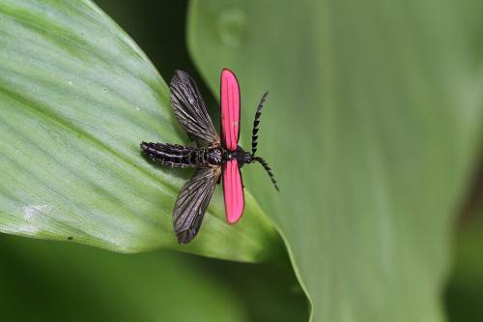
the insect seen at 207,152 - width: 0.016m
